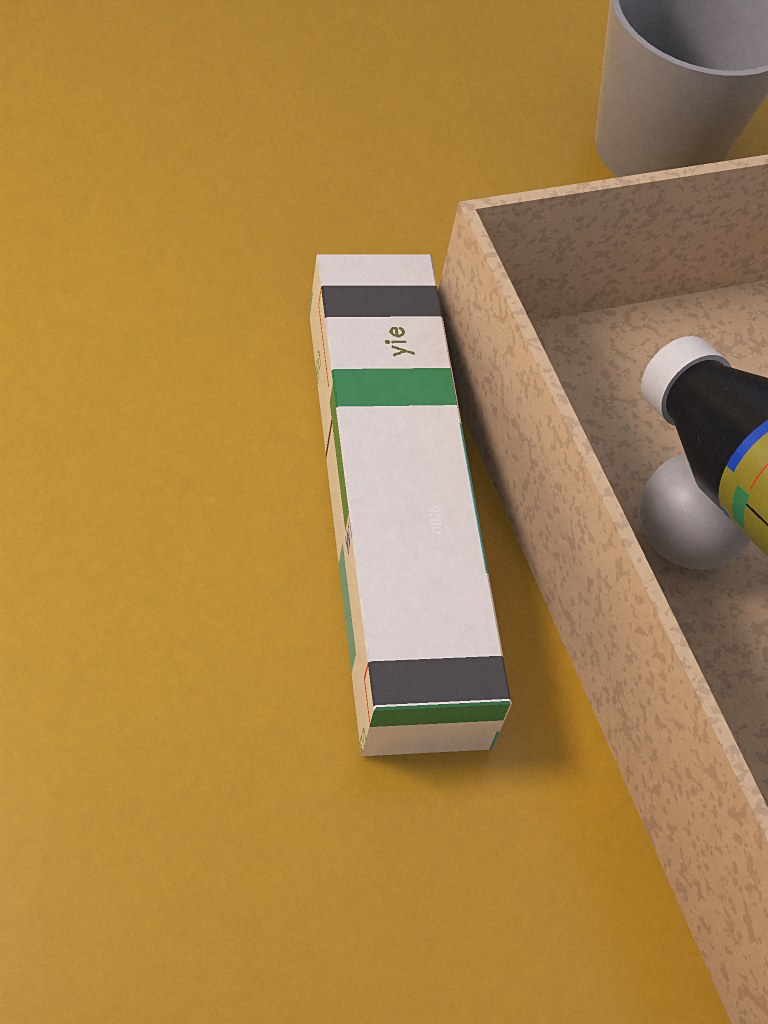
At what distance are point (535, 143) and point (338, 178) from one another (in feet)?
0.311

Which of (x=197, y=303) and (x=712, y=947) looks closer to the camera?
(x=712, y=947)

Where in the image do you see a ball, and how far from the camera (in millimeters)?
[687,520], 541 millimeters

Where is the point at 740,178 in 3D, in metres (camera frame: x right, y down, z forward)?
(0.138, -0.129, 0.596)

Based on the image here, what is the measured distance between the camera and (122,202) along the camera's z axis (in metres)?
0.642

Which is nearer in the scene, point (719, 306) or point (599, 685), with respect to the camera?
point (599, 685)

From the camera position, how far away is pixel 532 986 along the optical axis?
1.573 feet

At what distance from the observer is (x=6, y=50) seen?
684 millimetres

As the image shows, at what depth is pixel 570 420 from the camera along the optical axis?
1.675ft

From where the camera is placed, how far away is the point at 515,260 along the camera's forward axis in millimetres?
593

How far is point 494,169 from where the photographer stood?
68.2cm

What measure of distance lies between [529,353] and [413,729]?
5.25 inches

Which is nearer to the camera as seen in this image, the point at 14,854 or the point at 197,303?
the point at 14,854

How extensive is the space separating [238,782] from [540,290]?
0.770 ft

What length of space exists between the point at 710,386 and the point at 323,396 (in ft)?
0.482

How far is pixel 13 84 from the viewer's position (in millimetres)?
673

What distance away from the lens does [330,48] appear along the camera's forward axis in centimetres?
71.3

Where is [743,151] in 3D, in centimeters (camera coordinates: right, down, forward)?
(16.5, -16.6, 70.9)
